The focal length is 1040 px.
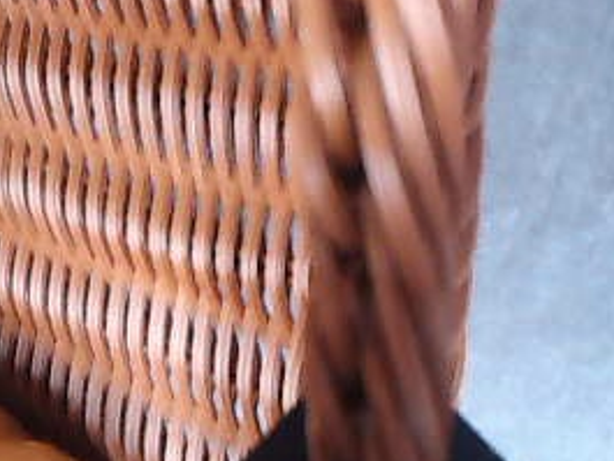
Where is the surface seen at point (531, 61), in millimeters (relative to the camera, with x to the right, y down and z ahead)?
(64, -48, 291)

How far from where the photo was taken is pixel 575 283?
0.979 feet

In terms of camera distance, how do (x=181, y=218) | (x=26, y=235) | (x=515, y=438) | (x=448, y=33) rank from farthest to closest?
(x=515, y=438)
(x=26, y=235)
(x=181, y=218)
(x=448, y=33)

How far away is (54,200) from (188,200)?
3.2cm

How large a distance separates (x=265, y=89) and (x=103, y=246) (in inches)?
1.92

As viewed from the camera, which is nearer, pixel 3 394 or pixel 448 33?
pixel 448 33

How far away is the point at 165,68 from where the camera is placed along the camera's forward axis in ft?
0.595

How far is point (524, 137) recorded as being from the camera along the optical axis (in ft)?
0.971

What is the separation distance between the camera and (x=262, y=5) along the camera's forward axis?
16.8 cm

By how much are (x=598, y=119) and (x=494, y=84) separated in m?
0.031

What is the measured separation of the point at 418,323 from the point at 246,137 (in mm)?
87

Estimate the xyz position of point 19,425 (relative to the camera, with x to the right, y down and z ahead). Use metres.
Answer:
(-0.059, 0.040, 0.221)

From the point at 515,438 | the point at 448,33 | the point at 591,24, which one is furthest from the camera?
the point at 515,438

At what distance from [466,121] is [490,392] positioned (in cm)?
23.4

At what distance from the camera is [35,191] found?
0.670 ft

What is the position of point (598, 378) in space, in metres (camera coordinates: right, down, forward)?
(0.085, 0.043, 0.301)

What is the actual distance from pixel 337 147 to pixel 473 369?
23.1cm

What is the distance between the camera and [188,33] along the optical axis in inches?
6.97

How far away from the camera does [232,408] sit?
0.614 feet

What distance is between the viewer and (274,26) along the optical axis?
167 mm

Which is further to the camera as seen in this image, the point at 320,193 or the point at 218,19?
the point at 218,19

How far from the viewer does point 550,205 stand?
0.297m

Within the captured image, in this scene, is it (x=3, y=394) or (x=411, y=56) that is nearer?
(x=411, y=56)
